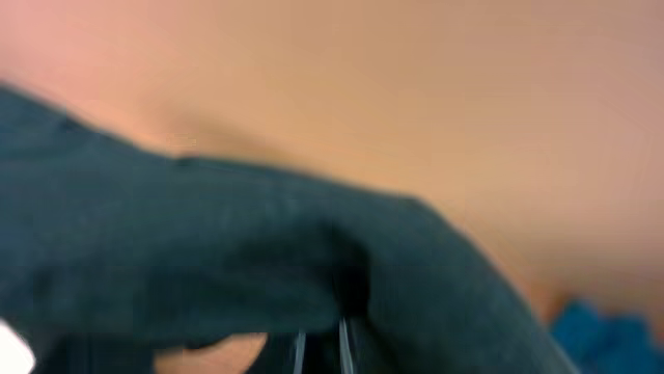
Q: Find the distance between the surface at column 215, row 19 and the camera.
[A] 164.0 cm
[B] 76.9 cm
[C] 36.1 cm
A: C
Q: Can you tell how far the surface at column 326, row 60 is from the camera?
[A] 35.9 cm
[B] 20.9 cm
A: A
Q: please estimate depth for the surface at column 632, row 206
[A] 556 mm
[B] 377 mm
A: B
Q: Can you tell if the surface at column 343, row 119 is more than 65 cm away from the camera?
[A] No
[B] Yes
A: A
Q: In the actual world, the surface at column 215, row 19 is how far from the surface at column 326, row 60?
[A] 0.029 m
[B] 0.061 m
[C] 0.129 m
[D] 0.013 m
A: C
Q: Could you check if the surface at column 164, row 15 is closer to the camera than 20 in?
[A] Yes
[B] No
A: A
